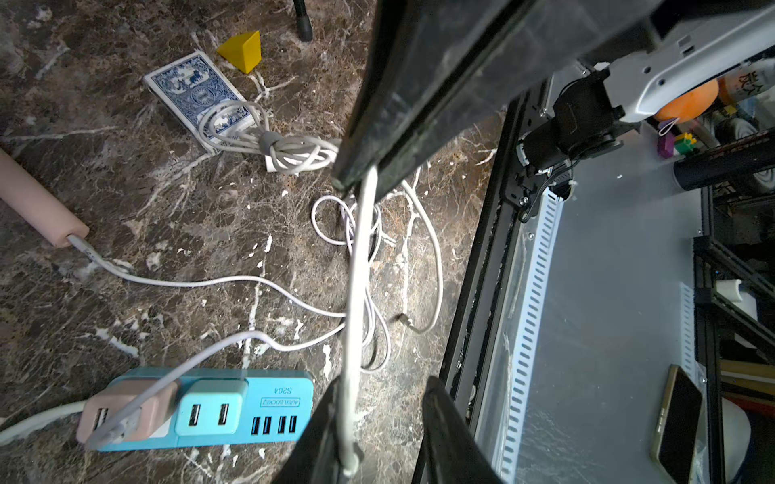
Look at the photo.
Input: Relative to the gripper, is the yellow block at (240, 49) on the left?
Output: yes
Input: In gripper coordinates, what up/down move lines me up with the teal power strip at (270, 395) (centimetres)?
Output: 14.3 down
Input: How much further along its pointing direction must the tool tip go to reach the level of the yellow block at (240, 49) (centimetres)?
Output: 29.5
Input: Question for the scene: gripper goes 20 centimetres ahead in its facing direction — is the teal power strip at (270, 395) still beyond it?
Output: no
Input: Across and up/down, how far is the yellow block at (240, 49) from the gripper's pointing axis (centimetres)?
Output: 15.5 left, 12.4 up
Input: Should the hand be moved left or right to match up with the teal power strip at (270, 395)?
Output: left
